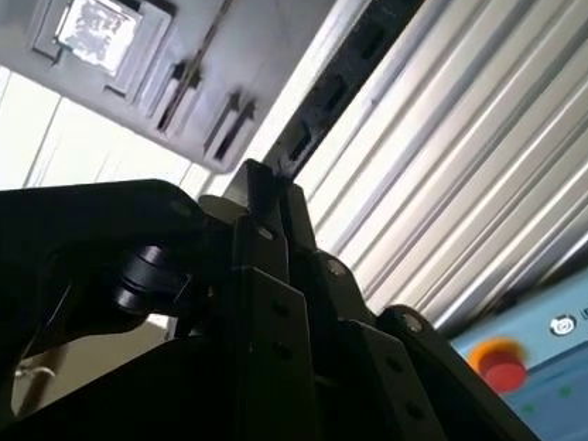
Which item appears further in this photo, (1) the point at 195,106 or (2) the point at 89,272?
(1) the point at 195,106

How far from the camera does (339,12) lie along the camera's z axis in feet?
1.011

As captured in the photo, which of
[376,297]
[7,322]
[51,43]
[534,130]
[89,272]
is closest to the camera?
[7,322]

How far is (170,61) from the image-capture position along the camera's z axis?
0.996ft

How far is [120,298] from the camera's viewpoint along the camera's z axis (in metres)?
0.101

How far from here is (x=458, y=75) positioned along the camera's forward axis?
33.1 cm

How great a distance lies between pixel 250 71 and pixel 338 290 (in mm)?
224

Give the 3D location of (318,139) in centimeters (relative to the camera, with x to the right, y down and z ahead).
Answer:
(0.6, -2.1, 14.3)

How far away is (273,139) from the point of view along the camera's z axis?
341 millimetres

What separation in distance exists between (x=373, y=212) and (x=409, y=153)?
45mm

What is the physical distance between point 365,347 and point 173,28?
0.824ft

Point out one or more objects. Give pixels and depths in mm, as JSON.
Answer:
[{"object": "red button", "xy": [498, 368], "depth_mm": 377}, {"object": "ribbed table", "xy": [532, 134], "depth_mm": 352}, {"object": "ram", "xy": [368, 40], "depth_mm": 139}]

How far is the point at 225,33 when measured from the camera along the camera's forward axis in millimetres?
300

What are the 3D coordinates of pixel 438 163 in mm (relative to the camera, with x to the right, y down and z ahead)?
(90, -36, 357)

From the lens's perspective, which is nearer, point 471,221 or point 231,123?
point 231,123

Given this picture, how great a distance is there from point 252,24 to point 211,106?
5.1 centimetres

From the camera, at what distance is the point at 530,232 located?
38.5 centimetres

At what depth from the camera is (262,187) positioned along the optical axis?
0.141 meters
